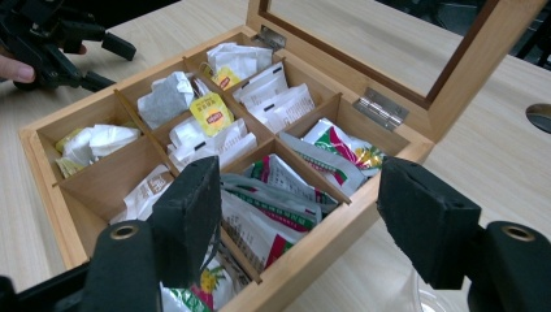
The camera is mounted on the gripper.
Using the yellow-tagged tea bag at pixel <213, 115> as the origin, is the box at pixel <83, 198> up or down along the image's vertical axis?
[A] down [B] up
[A] down
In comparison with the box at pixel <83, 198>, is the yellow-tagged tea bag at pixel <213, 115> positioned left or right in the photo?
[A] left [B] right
[B] right
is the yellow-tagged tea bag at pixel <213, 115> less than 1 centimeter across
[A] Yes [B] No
[B] No
